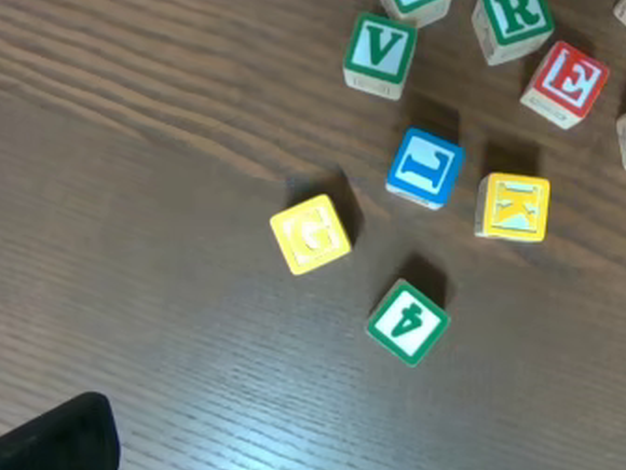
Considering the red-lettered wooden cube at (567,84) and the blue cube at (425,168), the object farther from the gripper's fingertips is the red-lettered wooden cube.
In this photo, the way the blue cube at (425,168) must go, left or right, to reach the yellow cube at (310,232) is left.
